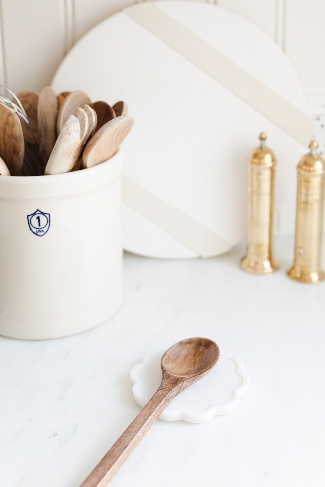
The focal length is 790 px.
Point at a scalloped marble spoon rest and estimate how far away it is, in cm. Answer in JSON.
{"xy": [197, 395], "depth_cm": 84.7}
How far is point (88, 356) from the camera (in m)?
0.93
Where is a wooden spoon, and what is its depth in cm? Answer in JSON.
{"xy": [46, 124], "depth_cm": 99.0}
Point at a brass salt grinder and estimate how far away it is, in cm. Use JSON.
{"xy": [259, 211], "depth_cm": 107.0}
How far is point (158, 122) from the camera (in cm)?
108.2
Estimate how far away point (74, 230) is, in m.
0.91
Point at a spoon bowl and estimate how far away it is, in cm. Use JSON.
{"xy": [190, 357], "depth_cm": 88.9}
